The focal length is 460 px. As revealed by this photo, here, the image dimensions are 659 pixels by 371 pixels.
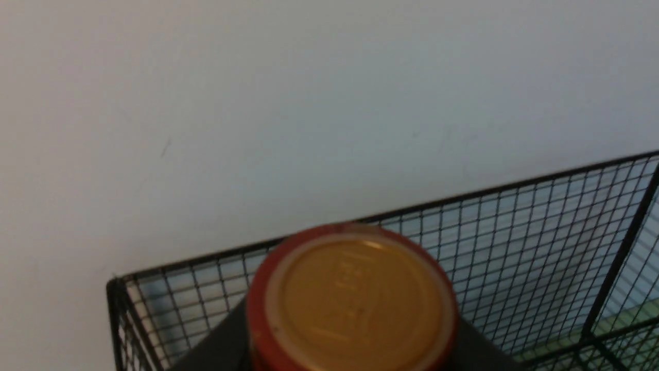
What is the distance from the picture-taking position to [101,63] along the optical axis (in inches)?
6.50

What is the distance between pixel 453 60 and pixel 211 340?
185 mm

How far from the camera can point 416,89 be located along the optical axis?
227mm

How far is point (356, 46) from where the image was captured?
199 mm

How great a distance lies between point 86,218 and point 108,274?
0.037 m

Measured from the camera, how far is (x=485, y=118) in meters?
0.258

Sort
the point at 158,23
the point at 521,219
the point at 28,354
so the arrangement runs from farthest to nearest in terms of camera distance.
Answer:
the point at 521,219
the point at 28,354
the point at 158,23

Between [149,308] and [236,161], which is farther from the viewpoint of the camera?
[149,308]

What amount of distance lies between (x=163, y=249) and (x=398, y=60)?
0.470 feet

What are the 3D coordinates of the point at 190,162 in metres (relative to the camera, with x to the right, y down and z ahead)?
(-0.062, -0.013, 0.204)

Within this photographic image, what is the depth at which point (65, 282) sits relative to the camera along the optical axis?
21.9 centimetres

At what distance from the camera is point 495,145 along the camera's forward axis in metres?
0.275

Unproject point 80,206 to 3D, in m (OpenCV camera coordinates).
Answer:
(-0.106, 0.006, 0.197)

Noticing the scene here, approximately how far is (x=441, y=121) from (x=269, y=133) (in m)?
0.095

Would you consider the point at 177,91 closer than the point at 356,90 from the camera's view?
Yes

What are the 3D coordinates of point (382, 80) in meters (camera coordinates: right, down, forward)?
(0.023, -0.051, 0.215)

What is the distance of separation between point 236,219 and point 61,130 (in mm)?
87

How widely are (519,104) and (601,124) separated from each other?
7.6 cm

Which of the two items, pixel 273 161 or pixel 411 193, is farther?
pixel 411 193

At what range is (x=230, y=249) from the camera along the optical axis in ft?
0.783

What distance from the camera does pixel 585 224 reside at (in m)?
0.341

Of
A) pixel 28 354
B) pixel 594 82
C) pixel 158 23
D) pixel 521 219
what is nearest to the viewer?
pixel 158 23

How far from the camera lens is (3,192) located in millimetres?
181
